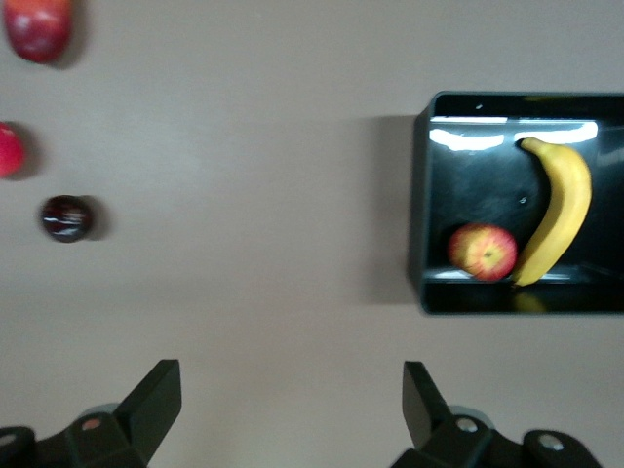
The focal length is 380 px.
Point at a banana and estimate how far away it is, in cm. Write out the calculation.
Position in the image: (566, 168)
Edge pixels: (548, 270), (558, 144)
Apparent span = sqrt((558 - 548)^2 + (270 - 144)^2) = 126 px
Real span: about 15.8 cm
Distance from the camera = focal length * real span / apparent span = 380 * 15.8 / 126 = 47.7 cm
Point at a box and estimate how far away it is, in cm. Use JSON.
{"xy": [473, 175], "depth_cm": 49.4}
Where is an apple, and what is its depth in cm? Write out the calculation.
Position in the image: (482, 248)
Edge pixels: (452, 234), (513, 265)
Apparent span = sqrt((513 - 452)^2 + (265 - 234)^2) = 68 px
Real span: about 7.8 cm
Distance from the camera = focal length * real span / apparent span = 380 * 7.8 / 68 = 43.6 cm
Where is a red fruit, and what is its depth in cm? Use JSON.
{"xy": [12, 150], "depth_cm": 45.8}
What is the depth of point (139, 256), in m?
0.516
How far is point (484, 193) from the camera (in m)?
0.498
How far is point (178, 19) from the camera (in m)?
0.463
